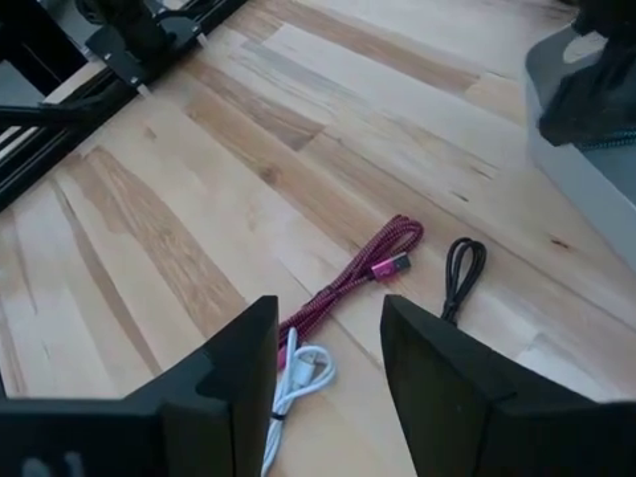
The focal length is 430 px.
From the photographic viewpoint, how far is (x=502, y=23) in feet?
1.407

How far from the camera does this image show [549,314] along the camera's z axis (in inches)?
11.28

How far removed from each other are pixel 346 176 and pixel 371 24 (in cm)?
21.5

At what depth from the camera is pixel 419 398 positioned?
82 millimetres

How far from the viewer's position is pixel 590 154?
33.1 centimetres

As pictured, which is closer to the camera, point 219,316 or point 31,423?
point 31,423

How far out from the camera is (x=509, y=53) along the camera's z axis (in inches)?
16.01

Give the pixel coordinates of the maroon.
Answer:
[358,277]

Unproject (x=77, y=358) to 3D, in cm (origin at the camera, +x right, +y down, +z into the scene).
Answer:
(-22.7, 11.3, 38.7)

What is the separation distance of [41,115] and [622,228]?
61.1 centimetres

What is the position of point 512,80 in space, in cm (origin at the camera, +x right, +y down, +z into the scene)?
(17.2, -14.1, 39.0)

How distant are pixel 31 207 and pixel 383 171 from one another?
458 mm

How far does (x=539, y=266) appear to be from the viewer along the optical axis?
0.304m

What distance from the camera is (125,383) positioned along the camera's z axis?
1.172 feet

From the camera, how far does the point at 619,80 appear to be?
21.0 cm

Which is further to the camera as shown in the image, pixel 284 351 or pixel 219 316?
pixel 219 316

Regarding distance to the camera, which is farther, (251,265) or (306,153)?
(306,153)

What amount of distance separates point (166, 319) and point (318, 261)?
0.488ft
